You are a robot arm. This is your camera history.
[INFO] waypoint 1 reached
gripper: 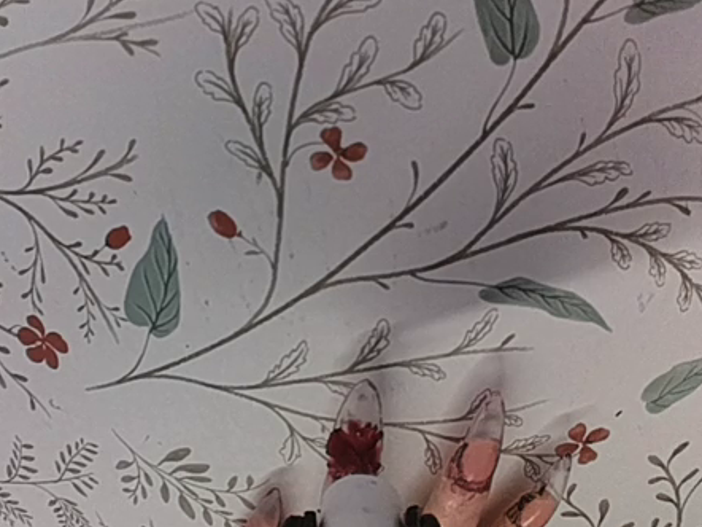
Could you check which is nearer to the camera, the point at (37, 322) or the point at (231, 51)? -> point at (231, 51)
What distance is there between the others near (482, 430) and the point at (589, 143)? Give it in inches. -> 2.8
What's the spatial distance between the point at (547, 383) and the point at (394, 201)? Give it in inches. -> 2.4
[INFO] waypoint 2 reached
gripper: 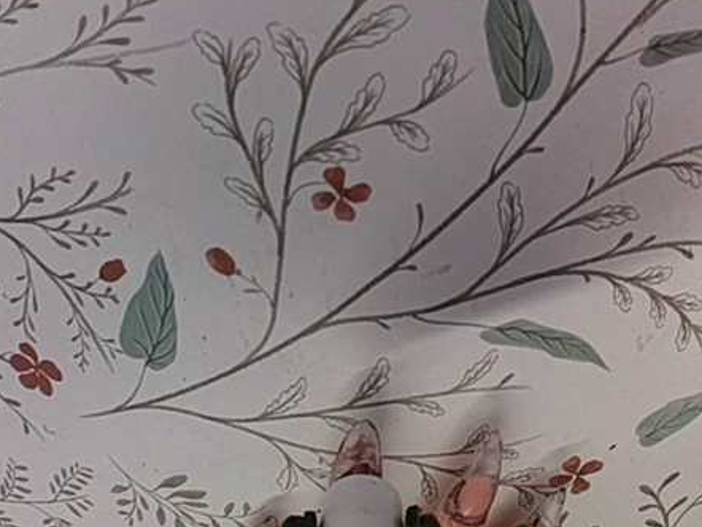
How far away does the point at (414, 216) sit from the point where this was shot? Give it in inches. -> 4.7
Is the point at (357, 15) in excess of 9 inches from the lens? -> no
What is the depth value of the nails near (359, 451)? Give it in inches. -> 5.4
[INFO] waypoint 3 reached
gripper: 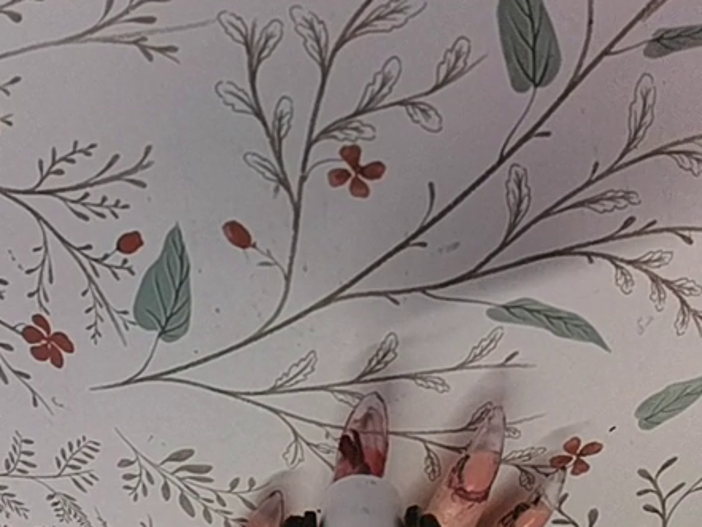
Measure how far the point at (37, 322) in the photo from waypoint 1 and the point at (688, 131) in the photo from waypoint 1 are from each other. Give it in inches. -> 7.3
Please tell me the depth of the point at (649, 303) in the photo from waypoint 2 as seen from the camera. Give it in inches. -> 4.7
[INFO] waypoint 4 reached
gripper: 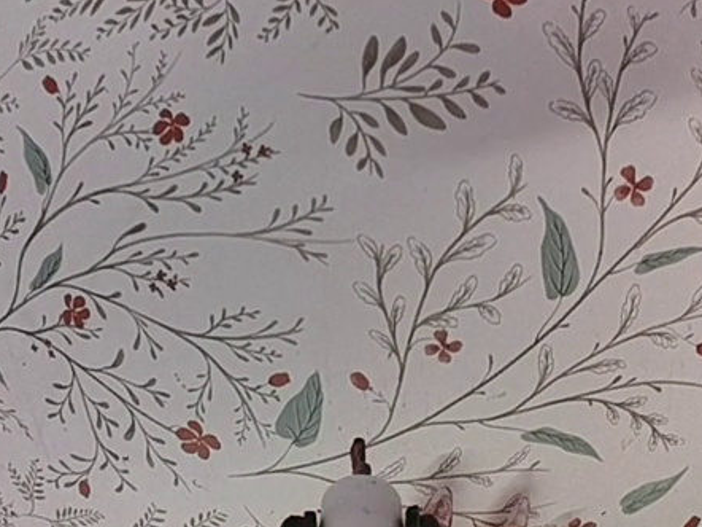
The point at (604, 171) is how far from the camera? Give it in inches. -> 6.6
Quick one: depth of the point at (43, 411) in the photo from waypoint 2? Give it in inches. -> 5.9
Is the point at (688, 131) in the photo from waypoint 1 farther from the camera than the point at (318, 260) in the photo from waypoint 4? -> no
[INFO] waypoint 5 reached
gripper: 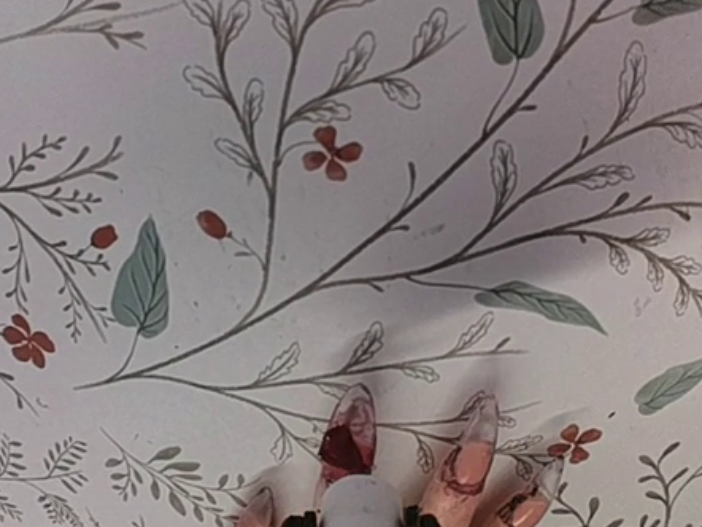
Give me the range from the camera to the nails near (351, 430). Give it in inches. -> 5.2
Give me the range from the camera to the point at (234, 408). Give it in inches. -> 5.6
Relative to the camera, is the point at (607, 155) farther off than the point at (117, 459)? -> no
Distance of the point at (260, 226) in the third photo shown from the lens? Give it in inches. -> 5.1
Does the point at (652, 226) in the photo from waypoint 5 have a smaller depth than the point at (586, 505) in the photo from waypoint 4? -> yes
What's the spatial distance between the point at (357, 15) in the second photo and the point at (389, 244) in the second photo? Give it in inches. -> 2.0
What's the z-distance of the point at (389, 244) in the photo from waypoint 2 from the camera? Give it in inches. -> 4.8
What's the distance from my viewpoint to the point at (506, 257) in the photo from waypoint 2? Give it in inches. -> 4.7
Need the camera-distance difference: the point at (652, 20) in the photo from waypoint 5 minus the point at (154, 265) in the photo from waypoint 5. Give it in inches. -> -1.3
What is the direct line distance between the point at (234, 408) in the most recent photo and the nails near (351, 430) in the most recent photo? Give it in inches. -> 1.4
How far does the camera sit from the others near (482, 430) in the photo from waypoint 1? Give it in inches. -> 4.9
